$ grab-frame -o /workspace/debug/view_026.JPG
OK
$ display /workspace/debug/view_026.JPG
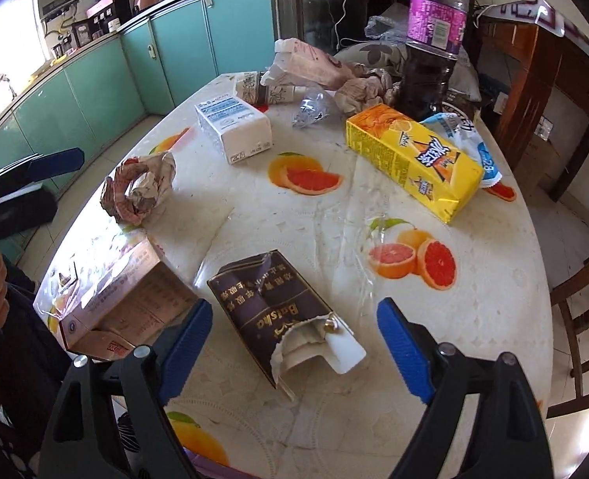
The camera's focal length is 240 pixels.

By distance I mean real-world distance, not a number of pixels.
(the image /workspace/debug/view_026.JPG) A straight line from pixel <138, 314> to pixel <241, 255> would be 86mm long.
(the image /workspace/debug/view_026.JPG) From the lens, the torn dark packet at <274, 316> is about 119mm away.
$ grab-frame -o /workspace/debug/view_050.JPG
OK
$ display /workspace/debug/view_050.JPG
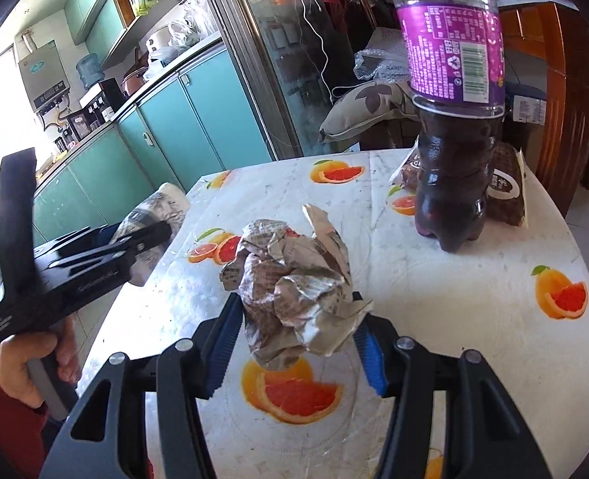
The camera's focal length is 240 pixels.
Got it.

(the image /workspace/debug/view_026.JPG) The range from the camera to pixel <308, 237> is 181mm.
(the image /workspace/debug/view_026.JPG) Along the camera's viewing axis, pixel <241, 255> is 174mm out.
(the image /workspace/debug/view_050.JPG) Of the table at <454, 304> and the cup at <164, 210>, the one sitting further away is the cup.
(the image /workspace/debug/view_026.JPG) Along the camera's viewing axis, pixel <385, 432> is 102mm out.
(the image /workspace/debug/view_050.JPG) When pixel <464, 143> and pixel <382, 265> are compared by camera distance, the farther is pixel <382, 265>.
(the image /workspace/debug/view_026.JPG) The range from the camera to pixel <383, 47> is 496mm.
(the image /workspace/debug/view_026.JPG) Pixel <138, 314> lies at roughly 115mm from the camera.
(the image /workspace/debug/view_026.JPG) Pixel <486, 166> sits 189mm from the camera.
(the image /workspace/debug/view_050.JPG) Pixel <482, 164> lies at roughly 112mm from the camera.
